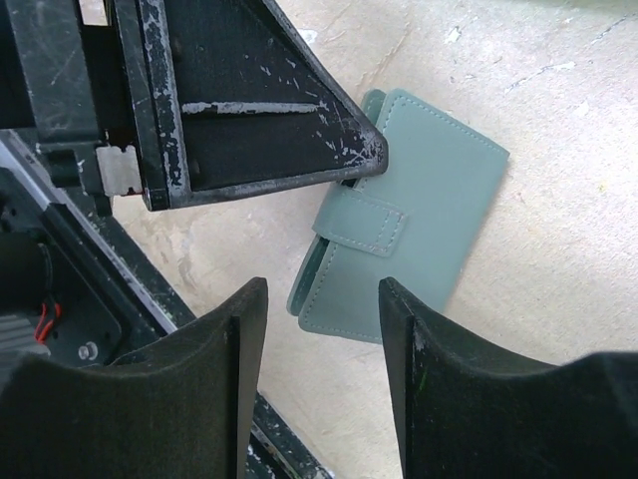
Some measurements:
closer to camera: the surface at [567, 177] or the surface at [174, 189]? The surface at [174, 189].
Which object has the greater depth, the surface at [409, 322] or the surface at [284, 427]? The surface at [284, 427].
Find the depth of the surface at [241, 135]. Roughly 4.4 in.
